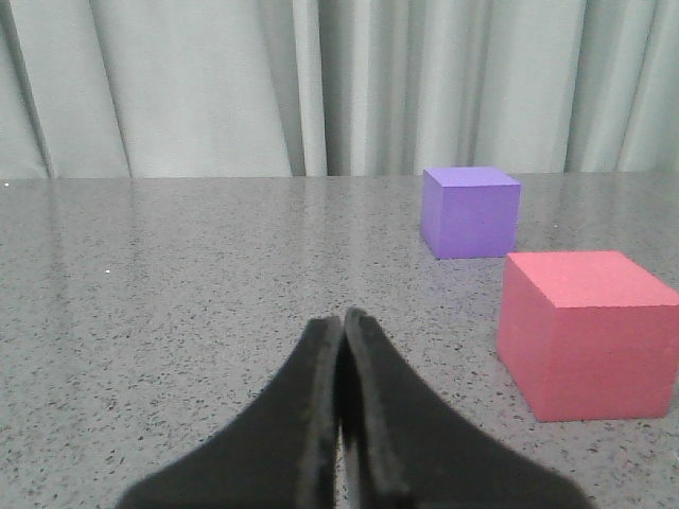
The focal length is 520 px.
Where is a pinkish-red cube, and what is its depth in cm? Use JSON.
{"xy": [588, 334], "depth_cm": 22.3}
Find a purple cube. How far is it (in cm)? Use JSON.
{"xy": [470, 204], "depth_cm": 39.5}
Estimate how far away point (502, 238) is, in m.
0.408
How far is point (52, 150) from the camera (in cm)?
62.9
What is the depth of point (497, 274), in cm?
38.5
